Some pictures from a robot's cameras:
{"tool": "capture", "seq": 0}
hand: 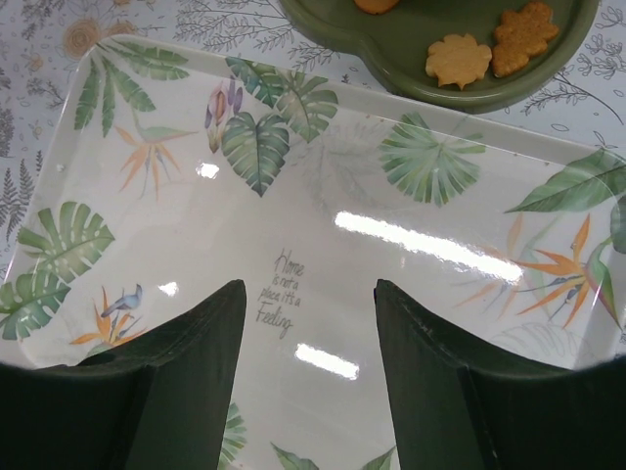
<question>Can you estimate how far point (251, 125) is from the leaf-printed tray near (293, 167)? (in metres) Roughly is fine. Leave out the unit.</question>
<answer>0.05</answer>
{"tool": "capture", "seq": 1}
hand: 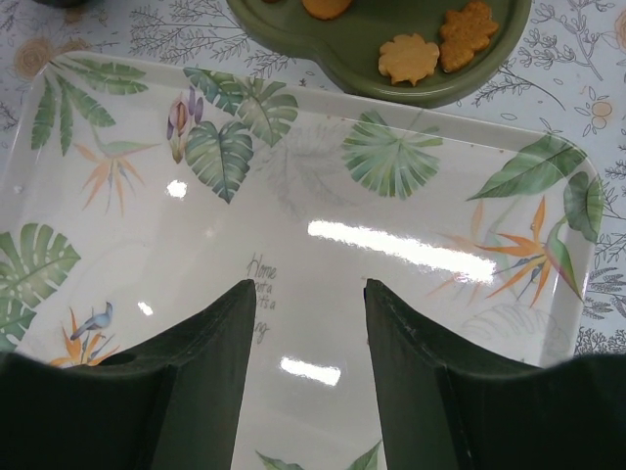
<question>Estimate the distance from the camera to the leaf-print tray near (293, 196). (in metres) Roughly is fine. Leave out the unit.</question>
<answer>0.29</answer>
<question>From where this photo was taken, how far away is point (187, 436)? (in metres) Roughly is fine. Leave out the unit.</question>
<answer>0.07</answer>
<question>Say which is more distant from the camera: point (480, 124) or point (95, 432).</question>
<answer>point (480, 124)</answer>
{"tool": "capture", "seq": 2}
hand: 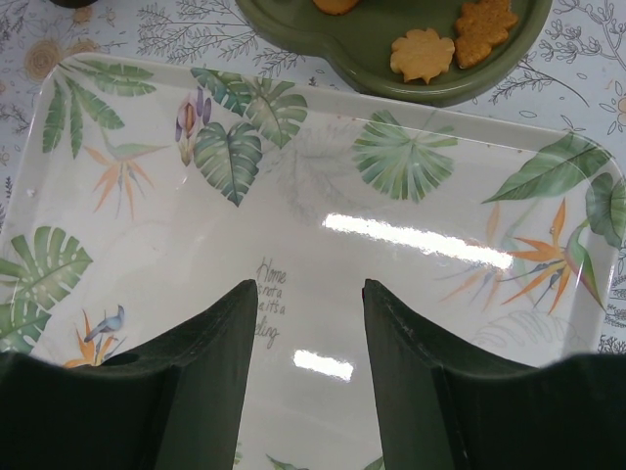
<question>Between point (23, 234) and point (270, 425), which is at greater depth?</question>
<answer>point (23, 234)</answer>
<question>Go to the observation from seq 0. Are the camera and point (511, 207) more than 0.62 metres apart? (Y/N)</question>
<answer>N</answer>
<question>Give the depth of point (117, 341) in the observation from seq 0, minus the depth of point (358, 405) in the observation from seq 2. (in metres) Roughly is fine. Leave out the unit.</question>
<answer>0.05</answer>
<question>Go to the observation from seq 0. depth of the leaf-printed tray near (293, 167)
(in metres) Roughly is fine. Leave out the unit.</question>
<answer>0.29</answer>
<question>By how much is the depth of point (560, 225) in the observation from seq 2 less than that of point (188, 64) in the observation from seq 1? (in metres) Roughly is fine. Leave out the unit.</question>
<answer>0.07</answer>
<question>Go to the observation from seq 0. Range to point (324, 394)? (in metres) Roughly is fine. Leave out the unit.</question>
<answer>0.28</answer>
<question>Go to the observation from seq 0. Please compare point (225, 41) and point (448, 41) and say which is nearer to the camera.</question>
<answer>point (448, 41)</answer>
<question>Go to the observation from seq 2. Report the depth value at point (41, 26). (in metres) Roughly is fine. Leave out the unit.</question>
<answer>0.35</answer>
